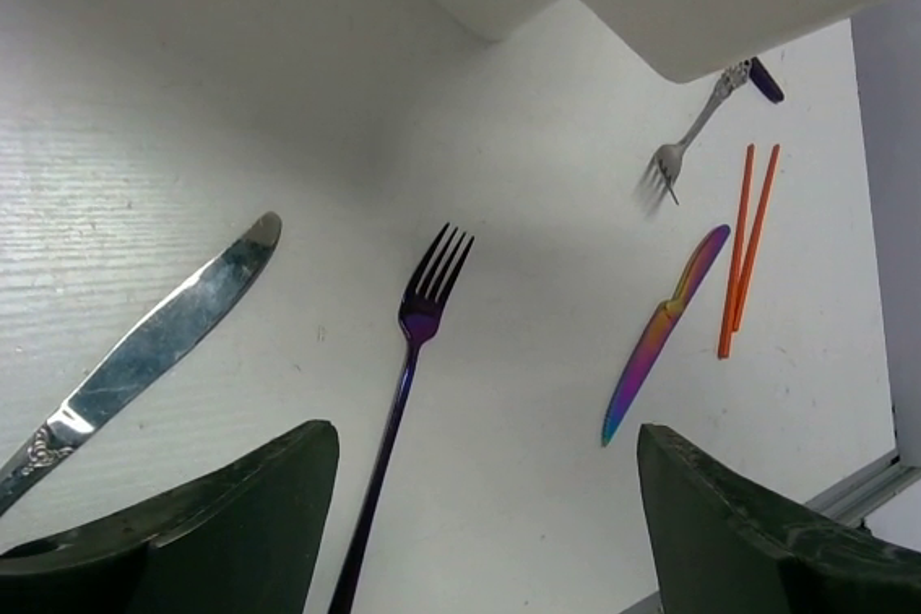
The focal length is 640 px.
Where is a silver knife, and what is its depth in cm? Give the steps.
Position in the image: (155, 345)
Opposite edges: (119, 343), (154, 382)
Span in the image = √((154 - 119)² + (382 - 343)²) = 52 px
Physical span ≈ 1.9 cm
Depth = focal length · physical span / span in the image = 640 · 1.9 / 52 = 23.4 cm
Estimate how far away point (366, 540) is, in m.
0.300
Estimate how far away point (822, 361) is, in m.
0.604
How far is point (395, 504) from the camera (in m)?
0.311
